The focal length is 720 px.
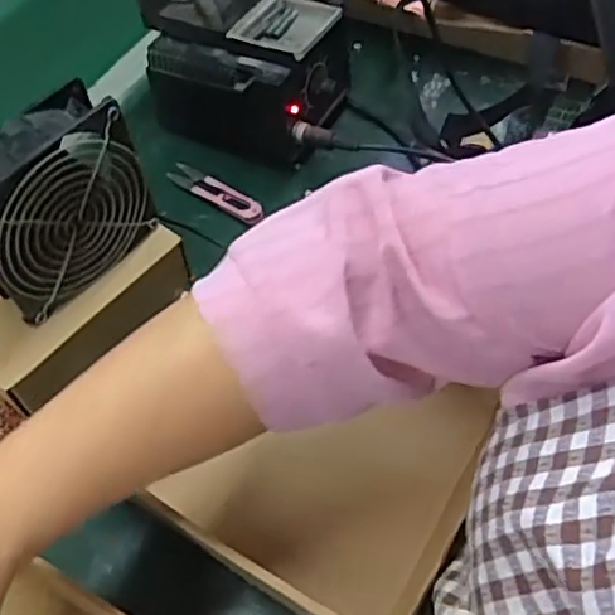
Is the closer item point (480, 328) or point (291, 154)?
point (480, 328)

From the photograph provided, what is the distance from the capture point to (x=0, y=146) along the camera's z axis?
1.383ft

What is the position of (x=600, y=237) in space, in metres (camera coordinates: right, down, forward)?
(0.104, -0.025, 0.257)

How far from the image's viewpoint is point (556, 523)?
0.258 meters

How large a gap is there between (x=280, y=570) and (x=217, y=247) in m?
0.254

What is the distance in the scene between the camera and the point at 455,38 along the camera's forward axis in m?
0.700

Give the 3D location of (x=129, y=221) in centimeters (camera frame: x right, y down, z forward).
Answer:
(-12.5, -6.0, 50.2)

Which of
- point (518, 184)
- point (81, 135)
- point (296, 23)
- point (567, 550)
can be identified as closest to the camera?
point (567, 550)

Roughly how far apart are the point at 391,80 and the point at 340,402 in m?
0.492

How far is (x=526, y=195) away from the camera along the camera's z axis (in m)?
0.285

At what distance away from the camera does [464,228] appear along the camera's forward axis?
0.299 m

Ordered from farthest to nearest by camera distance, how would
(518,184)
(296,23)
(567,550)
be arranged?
(296,23), (518,184), (567,550)

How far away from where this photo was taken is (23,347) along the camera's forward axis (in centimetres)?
48.1

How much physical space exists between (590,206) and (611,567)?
123 millimetres

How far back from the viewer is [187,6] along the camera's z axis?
0.643 metres

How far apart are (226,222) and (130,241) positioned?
0.364 ft

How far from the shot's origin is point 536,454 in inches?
11.69

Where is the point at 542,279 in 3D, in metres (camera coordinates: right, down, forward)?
(0.090, -0.011, 0.279)

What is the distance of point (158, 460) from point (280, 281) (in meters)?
0.094

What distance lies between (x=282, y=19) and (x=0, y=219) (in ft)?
0.985

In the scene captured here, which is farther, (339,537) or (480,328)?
(339,537)

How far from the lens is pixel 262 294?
0.317 meters

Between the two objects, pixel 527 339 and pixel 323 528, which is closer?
pixel 527 339
